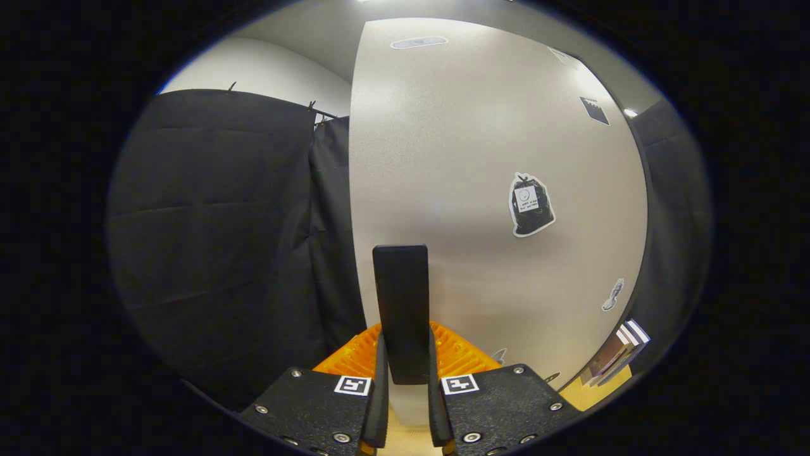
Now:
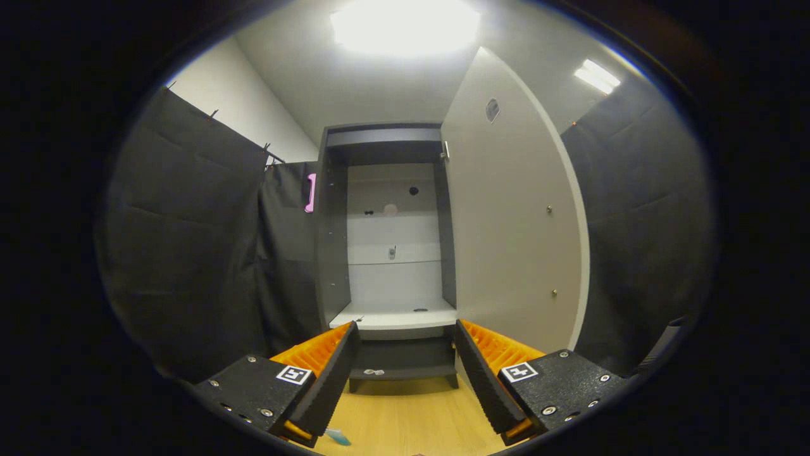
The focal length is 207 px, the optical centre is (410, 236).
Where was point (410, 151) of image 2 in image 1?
hidden
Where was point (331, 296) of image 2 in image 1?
hidden
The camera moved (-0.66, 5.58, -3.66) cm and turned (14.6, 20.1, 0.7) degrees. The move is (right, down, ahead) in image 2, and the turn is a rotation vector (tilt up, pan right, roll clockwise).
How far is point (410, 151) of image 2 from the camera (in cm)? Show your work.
Match in image 1: hidden, so can't triangulate
Estimated depth ≈ 62.9 cm
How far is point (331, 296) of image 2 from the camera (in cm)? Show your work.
Match in image 1: hidden, so can't triangulate
Estimated depth ≈ 48.9 cm
